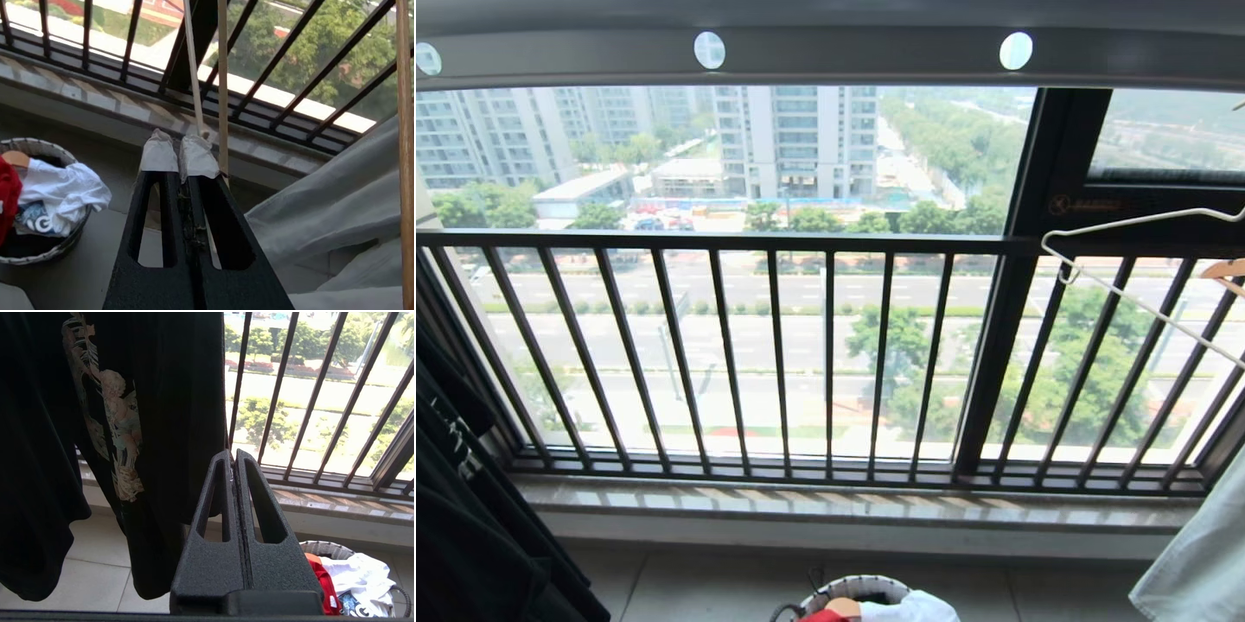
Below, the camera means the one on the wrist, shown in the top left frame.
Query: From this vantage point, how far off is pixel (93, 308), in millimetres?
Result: approx. 1248 millimeters
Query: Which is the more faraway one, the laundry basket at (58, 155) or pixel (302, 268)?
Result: pixel (302, 268)
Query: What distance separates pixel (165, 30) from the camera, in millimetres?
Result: approx. 1108 millimeters
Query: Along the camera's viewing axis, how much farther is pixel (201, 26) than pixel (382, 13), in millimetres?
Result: approx. 138 millimeters
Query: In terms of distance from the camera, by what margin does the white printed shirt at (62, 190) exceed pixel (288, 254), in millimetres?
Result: approx. 187 millimeters
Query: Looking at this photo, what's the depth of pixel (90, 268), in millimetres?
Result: approx. 1295 millimeters
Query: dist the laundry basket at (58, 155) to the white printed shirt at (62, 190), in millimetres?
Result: approx. 131 millimeters
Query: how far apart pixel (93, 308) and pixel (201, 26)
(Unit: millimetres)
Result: approx. 928 millimeters
